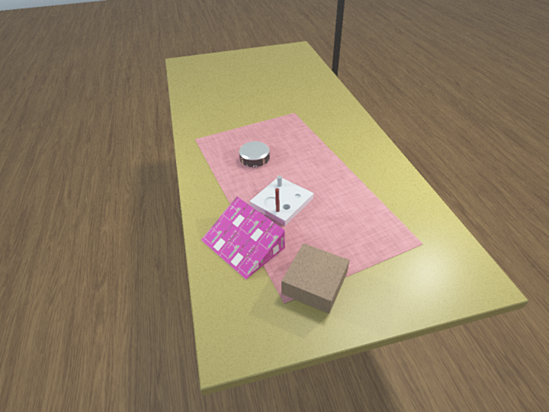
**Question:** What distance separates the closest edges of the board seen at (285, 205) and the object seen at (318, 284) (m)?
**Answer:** roughly 0.097 meters

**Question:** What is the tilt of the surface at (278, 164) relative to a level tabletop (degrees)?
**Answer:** roughly 0 degrees

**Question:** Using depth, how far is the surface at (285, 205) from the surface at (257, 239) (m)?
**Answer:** roughly 0.143 meters

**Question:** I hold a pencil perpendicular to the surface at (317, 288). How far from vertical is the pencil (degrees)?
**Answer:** roughly 0 degrees

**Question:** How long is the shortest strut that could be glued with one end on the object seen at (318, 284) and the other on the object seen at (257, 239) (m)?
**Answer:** roughly 0.044 meters

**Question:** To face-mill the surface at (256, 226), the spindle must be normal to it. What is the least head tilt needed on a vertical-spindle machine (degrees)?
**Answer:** roughly 27 degrees

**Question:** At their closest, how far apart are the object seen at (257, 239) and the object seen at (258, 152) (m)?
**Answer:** roughly 0.175 meters

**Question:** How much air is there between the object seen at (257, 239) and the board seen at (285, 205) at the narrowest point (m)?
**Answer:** roughly 0.035 meters

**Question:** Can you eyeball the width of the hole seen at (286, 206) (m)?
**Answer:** roughly 0.020 meters

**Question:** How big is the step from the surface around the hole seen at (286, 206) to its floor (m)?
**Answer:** roughly 0.016 meters

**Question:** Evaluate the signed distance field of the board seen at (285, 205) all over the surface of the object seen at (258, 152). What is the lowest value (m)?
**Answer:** roughly 0.077 meters

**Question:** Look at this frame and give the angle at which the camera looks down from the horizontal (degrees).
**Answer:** roughly 44 degrees

